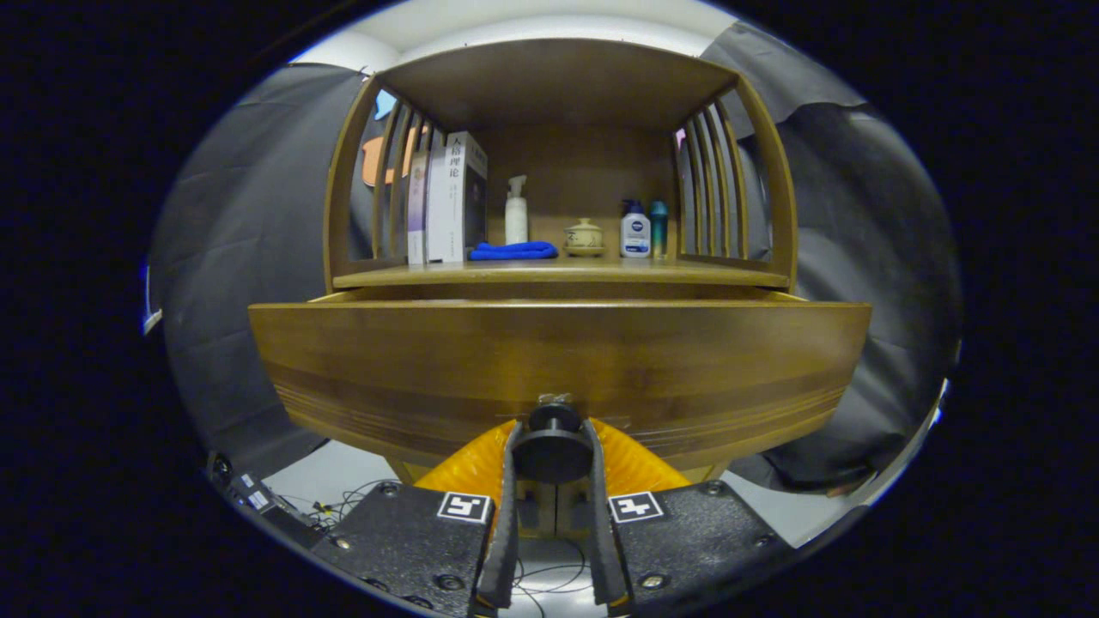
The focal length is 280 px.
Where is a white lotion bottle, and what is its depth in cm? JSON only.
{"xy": [635, 230], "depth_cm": 52.7}
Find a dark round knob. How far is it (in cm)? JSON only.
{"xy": [555, 446], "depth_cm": 10.1}
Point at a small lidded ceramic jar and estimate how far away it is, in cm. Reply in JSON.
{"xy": [583, 237], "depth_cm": 49.6}
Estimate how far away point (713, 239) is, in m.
0.413
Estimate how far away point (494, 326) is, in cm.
13.3
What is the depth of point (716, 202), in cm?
39.1
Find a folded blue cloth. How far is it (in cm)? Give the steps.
Pixel: (513, 251)
Endpoints: (470, 252), (556, 249)
Apparent span = √((556 − 470)² + (252 − 249)²) = 86 px
Physical span ≈ 14.1 cm
Depth = focal length × physical span ÷ apparent span = 280 × 14.1 ÷ 86 = 45.9 cm
